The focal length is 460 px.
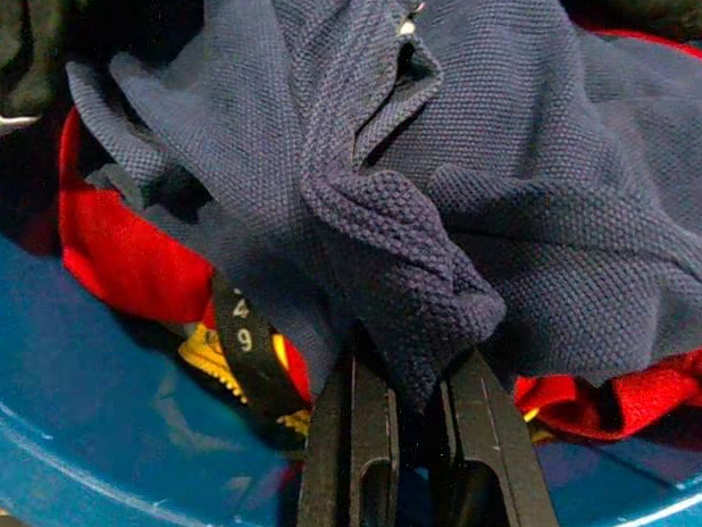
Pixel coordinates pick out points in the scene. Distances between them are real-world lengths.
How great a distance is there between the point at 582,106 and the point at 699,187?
32mm

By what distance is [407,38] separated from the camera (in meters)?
0.080

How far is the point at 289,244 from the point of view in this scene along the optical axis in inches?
2.92

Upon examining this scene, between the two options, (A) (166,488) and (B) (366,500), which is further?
(A) (166,488)

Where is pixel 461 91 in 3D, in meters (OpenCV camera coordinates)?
(0.022, -0.034, 0.089)

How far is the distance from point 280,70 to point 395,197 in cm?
3.8

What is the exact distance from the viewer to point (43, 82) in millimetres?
112

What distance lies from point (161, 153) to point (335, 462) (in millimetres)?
83

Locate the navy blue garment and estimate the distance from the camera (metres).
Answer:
(498, 206), 0.075 metres

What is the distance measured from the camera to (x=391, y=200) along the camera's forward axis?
6.4 cm

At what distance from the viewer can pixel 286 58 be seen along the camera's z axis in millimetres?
84

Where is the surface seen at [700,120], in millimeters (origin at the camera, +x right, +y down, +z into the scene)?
(74, -30, 96)

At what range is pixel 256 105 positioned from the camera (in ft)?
0.287

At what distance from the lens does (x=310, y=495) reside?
0.066 m

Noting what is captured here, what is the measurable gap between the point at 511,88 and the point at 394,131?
3.4cm

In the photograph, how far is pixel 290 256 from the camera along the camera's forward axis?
0.077m

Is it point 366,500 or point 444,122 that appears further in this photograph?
point 444,122
